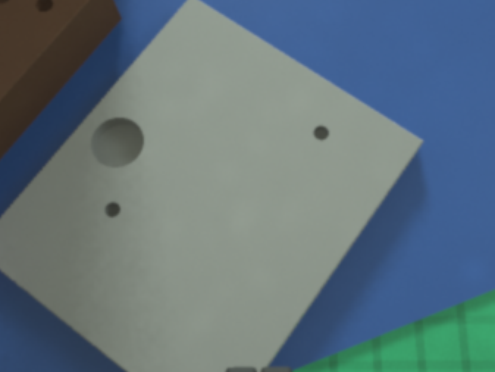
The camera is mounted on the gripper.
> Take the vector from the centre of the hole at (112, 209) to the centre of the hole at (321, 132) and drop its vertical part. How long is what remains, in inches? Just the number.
3
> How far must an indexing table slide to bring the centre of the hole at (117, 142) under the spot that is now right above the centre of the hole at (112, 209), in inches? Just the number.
1
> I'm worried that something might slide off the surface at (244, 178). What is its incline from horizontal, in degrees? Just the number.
0
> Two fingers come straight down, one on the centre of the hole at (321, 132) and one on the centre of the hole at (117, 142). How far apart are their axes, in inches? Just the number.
3
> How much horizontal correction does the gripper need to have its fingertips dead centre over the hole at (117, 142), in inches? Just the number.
4
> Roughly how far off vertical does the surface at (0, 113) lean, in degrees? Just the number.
1
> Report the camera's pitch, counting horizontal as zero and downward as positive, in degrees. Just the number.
73
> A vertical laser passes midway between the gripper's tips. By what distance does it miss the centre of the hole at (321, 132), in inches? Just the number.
4
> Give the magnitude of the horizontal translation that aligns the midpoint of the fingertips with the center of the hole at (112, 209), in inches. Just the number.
3
